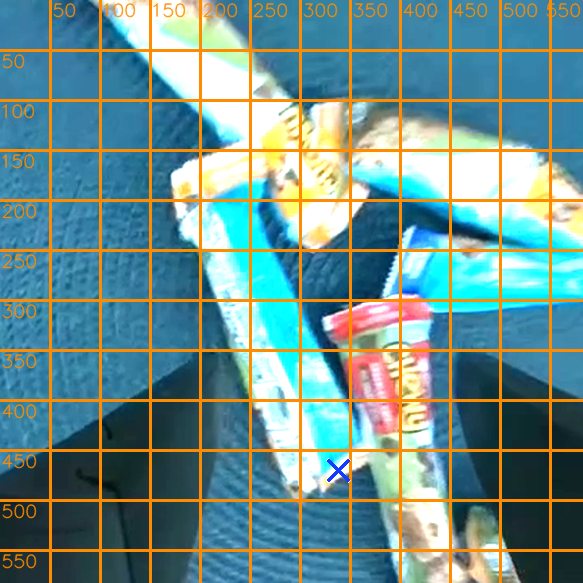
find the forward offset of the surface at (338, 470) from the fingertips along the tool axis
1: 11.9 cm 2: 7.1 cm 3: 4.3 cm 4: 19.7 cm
2
